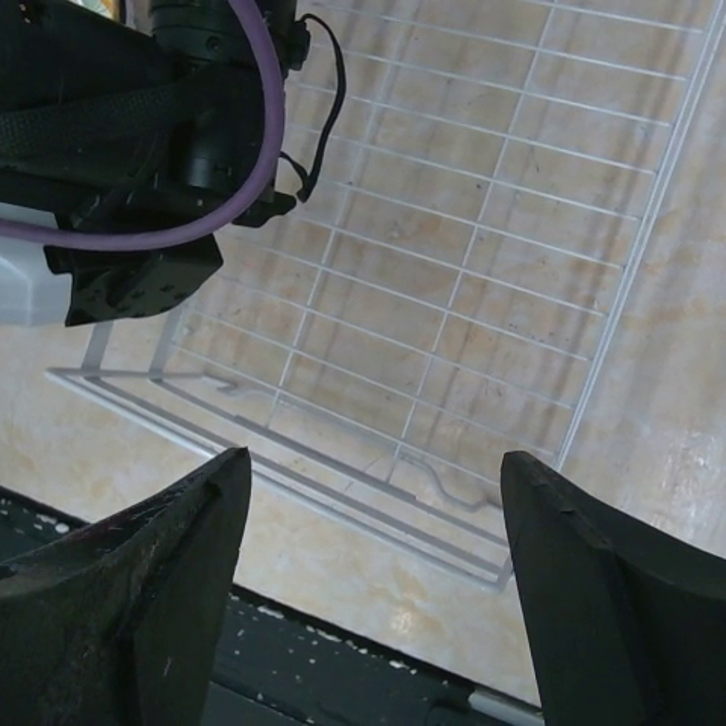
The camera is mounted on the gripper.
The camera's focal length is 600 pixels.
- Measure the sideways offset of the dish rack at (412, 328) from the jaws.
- Right: 19 mm.
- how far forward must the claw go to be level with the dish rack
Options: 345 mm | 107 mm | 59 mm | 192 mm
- 192 mm
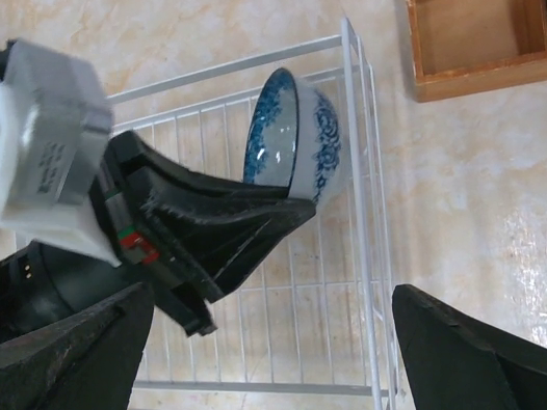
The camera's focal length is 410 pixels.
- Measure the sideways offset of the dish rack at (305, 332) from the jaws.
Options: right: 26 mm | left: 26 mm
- right: 26 mm
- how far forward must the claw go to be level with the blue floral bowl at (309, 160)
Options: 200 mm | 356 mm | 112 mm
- 112 mm
